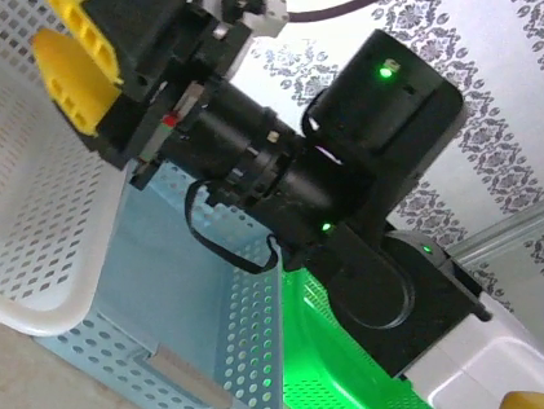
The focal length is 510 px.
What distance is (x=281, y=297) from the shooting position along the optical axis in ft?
1.74

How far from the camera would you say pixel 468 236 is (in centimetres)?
92.0

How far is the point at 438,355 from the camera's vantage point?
0.821ft

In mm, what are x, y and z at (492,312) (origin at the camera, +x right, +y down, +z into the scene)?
(112, 55, 263)

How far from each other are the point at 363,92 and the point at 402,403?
0.65 meters

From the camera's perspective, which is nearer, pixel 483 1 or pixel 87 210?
pixel 87 210

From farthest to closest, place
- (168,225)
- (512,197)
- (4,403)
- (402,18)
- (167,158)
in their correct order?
(512,197), (402,18), (168,225), (4,403), (167,158)

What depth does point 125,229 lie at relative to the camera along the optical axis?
0.51 meters

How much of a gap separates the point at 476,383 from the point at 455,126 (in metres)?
0.13

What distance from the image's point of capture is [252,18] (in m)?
0.31

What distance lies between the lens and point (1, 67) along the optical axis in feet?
1.55

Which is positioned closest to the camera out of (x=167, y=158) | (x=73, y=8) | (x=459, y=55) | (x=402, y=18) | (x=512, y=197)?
(x=73, y=8)

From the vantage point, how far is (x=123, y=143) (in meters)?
0.29

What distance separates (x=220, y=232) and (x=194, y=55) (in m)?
0.40

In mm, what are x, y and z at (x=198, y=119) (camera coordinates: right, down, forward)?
(-38, -44, 264)

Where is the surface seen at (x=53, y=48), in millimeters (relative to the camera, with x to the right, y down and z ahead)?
(-125, -89, 286)

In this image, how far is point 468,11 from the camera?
2.054 feet

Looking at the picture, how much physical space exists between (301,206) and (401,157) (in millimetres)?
59

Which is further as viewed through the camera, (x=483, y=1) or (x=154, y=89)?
(x=483, y=1)

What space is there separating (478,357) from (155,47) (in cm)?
21.4

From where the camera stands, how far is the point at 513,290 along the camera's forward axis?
0.86 meters

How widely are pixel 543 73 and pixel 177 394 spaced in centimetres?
62.4

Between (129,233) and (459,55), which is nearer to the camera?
(129,233)
